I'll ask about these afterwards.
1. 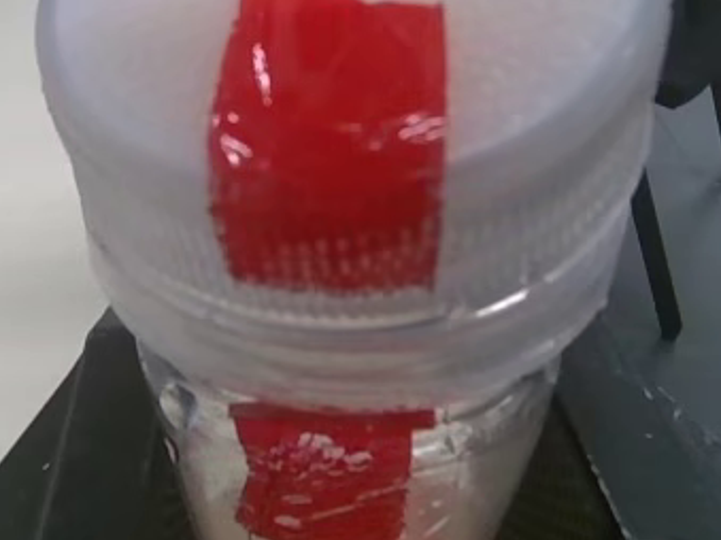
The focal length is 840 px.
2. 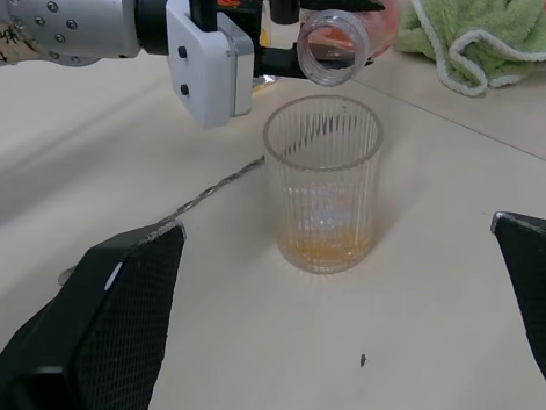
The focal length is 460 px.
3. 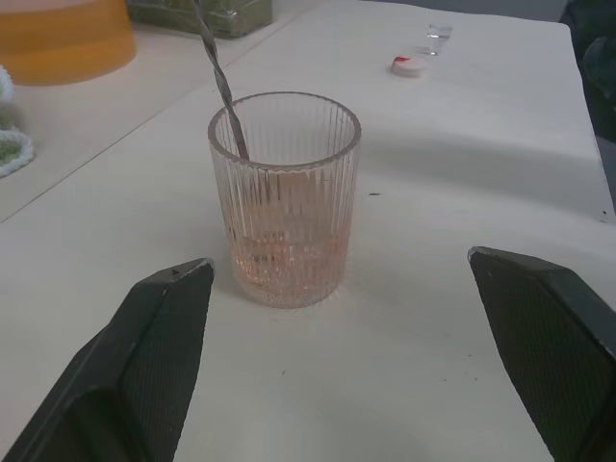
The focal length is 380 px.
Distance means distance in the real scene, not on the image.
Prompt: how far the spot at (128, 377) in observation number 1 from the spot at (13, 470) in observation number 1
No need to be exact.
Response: 11 millimeters.

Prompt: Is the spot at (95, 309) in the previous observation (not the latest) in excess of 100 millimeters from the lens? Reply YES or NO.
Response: NO.

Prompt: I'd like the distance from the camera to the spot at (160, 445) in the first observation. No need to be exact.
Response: 64 millimeters.

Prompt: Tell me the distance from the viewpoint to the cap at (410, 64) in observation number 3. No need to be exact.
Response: 432 millimeters.

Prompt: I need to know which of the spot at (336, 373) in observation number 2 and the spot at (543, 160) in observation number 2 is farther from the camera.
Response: The spot at (543, 160) in observation number 2.

